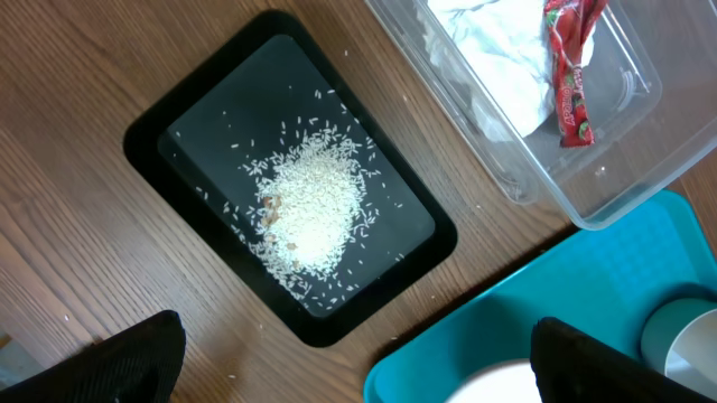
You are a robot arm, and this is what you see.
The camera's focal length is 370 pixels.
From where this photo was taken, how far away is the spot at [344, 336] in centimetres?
40.2 cm.
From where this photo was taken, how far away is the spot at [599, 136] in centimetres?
37.5 cm.
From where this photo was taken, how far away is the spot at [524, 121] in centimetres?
33.6 cm.
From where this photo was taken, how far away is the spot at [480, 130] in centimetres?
36.0 cm.
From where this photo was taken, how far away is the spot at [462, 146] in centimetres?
36.8 cm.
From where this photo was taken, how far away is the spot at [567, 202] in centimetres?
28.1 cm.
